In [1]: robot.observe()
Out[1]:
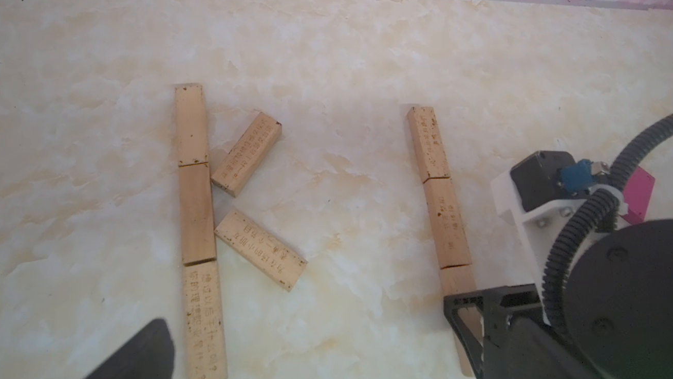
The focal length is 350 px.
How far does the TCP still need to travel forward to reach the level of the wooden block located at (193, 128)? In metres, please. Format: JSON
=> {"result_m": 0.218}
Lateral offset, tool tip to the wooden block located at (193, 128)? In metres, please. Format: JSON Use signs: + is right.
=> {"right_m": -0.131}
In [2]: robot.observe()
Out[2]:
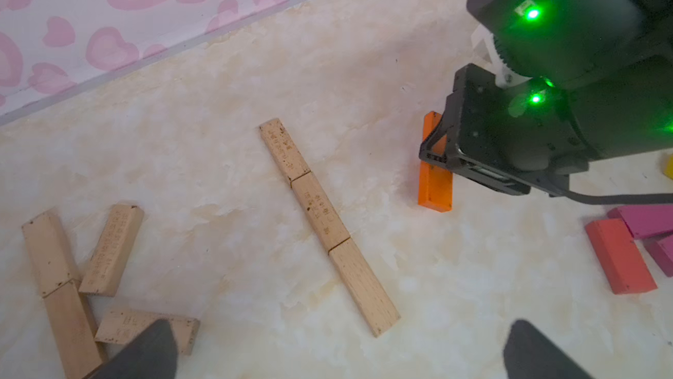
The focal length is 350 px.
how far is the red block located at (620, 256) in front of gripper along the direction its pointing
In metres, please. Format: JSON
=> {"result_m": 0.170}
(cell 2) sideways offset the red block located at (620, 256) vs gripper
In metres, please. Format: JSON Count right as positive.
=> {"right_m": 0.252}
